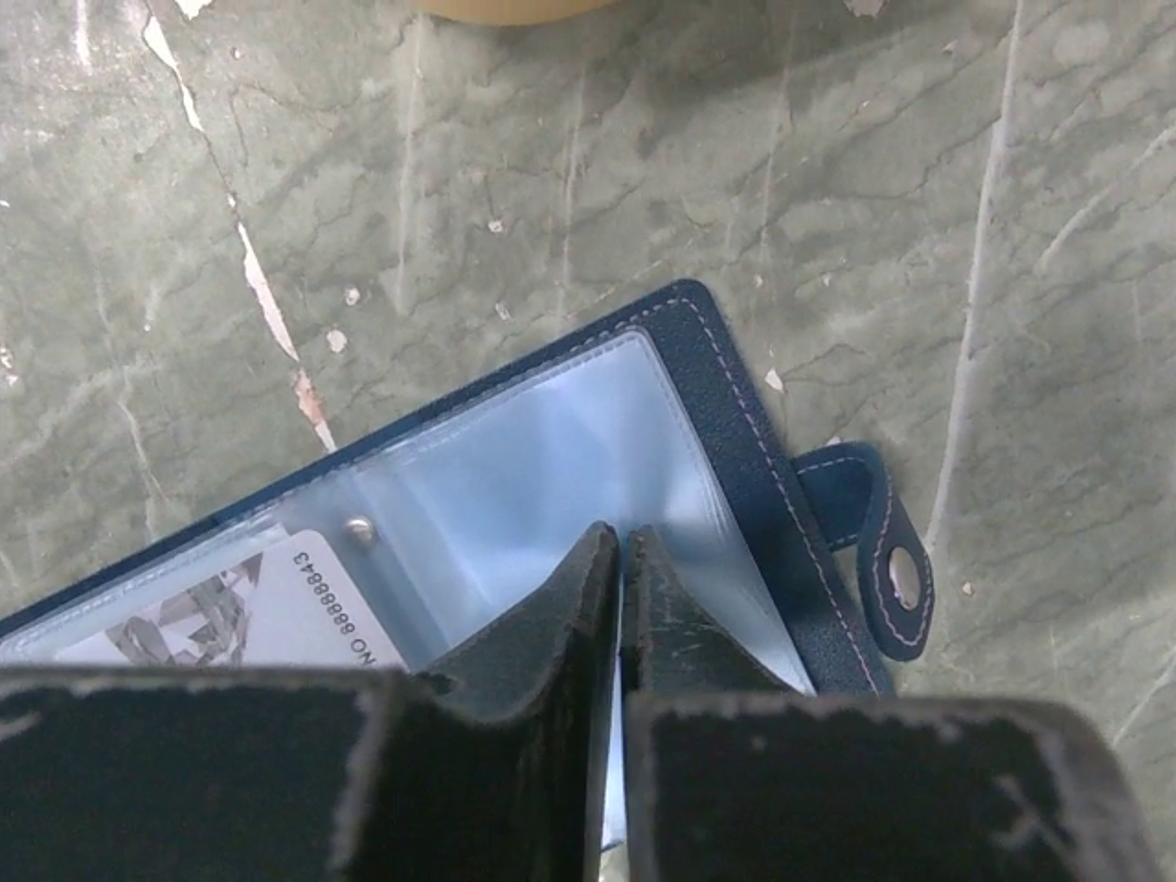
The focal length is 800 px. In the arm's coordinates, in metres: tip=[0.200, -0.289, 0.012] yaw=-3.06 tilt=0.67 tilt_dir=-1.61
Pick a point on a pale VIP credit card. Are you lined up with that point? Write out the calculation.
Pale VIP credit card: pixel (276, 610)
Going straight down, the gripper lands at: (621, 525)
Offset right in the image: about -0.063 m
Offset up in the image: about -0.013 m
Image right, in the arm's axes = (cos(yaw), sin(yaw)) = (cos(-3.06), sin(-3.06)) = (-0.997, -0.082)
Image up, in the arm's axes = (-sin(yaw), cos(yaw)) = (0.082, -0.997)
Move = offset right * image right + offset up * image up = -0.063 * (-0.997, -0.082) + (-0.013) * (0.082, -0.997) = (0.062, 0.018) m
Target = tip + move = (0.200, -0.289) + (0.062, 0.018) = (0.262, -0.271) m
Distance to move = sqrt(0.062^2 + 0.018^2) = 0.065 m
Lined up (within 0.02 m)? 0.065 >= 0.02, so no
